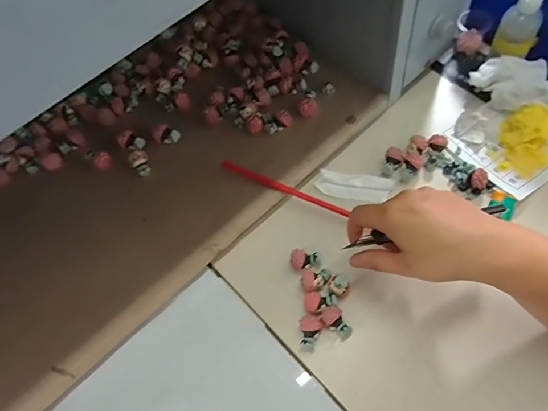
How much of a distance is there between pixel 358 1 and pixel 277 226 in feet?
0.77

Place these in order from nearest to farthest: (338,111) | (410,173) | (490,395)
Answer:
(490,395) → (410,173) → (338,111)

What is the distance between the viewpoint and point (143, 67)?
1.673ft

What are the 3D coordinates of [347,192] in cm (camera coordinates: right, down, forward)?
(7.6, -1.2, 40.9)

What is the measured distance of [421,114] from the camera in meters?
0.49

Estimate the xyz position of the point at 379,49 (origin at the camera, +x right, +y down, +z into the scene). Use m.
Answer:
(0.107, -0.152, 0.412)

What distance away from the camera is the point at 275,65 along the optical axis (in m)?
0.48

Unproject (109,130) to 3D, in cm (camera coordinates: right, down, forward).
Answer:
(-18.3, -8.0, 47.5)

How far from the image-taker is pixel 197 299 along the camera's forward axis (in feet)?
1.24

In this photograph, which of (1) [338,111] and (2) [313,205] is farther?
(1) [338,111]

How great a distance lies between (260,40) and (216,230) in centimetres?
24.3

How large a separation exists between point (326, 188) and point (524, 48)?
0.25 meters

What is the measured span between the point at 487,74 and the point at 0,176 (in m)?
0.53

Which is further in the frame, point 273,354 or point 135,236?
point 135,236

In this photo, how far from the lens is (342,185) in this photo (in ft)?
1.36

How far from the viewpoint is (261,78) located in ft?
1.53

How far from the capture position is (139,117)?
0.48 metres

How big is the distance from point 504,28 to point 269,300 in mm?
362

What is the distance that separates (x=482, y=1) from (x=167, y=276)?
45.0cm

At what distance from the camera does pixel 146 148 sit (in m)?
0.46

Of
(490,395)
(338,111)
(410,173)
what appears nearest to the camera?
(490,395)

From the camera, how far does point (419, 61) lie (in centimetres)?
43.4
